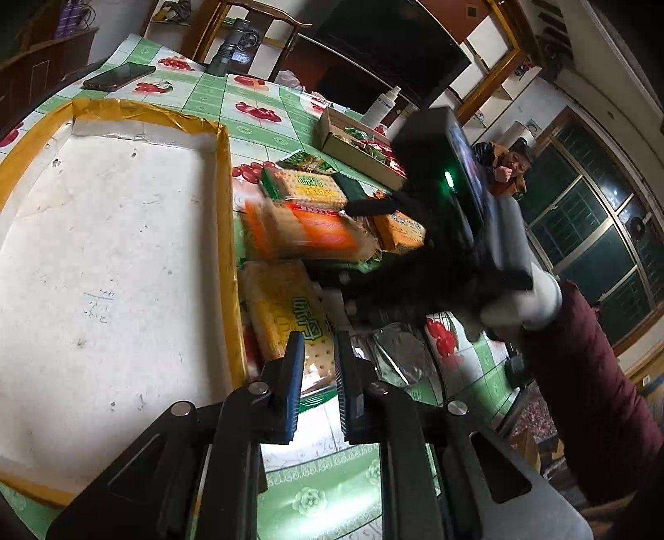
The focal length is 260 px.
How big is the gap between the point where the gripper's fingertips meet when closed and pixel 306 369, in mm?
27

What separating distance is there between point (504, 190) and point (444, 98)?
3.747 feet

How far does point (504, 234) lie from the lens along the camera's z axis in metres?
0.13

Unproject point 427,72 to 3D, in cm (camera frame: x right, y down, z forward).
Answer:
(80.7, -149.0, 135.1)

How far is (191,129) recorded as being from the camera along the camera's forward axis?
0.668 ft

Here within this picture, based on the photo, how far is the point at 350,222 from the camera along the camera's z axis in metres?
0.25

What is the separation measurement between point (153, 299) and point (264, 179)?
0.17 m

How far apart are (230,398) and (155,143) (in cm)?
25.3

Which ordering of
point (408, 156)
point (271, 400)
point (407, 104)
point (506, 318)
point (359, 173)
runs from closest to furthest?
1. point (271, 400)
2. point (408, 156)
3. point (506, 318)
4. point (359, 173)
5. point (407, 104)

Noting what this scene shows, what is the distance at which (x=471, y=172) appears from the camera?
10.3 cm

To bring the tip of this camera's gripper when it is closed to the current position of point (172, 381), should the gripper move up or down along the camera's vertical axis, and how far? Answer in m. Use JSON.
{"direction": "down", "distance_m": 0.024}

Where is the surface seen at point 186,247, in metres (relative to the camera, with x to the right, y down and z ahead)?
(-0.095, -0.017, 0.164)

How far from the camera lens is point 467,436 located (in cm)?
5.1

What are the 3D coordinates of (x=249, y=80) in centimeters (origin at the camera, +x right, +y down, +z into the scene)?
(-16.9, -46.2, 47.4)

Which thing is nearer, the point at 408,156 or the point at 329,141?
the point at 408,156

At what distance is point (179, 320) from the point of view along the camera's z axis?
0.13m

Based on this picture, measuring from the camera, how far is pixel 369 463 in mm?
142

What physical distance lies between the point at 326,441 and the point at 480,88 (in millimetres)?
2817

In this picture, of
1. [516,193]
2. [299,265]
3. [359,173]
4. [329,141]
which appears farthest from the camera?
[516,193]

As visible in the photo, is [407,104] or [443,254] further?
[407,104]

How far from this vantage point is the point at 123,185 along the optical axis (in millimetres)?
157

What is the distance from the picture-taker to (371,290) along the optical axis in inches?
6.14

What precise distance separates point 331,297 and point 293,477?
0.428 feet

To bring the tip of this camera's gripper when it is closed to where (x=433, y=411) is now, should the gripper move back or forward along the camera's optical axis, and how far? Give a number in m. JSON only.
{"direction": "back", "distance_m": 0.062}

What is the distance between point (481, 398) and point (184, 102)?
586 mm

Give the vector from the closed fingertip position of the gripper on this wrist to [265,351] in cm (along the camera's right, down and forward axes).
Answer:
(-3.2, 1.3, 1.5)
